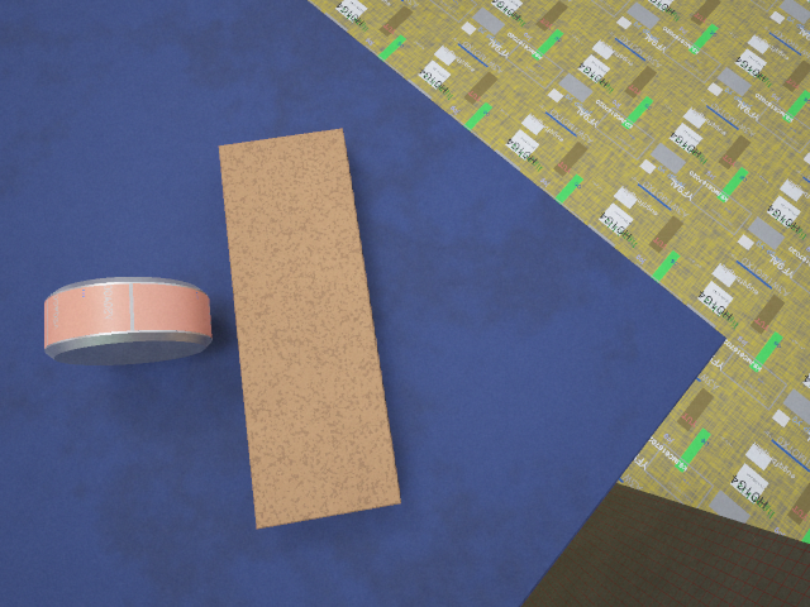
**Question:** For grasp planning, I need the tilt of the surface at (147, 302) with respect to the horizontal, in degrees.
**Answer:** 35 deg.

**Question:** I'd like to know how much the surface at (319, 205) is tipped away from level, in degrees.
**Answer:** 0 deg.

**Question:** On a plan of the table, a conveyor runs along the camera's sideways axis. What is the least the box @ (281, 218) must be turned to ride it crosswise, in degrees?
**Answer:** 13 deg.

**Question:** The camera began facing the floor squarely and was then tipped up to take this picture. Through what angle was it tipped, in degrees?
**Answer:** 12 deg.

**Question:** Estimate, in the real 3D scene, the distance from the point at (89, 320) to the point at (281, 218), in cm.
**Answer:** 12.3 cm.

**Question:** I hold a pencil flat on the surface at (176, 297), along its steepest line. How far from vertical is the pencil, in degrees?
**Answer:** 33 deg.

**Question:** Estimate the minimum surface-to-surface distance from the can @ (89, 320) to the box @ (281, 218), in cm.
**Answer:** 1.5 cm.

